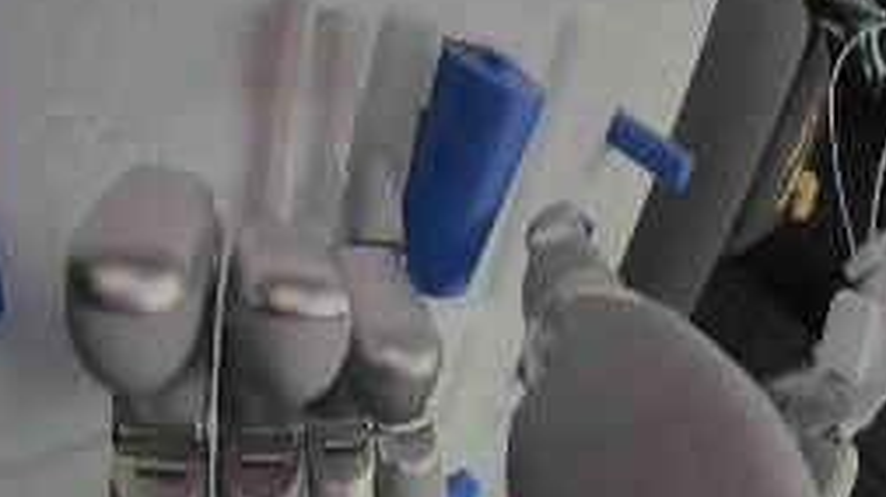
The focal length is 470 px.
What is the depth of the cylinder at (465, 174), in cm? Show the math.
Real span ≈ 3.0 cm
Edges: (411, 158), (509, 187)
Apparent span = √((509 − 411)² + (187 − 158)²) = 102 px
Depth = focal length × real span / apparent span = 470 × 3.0 / 102 = 13.8 cm
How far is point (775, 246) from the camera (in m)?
2.458
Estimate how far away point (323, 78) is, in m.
0.118
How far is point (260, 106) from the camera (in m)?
0.110
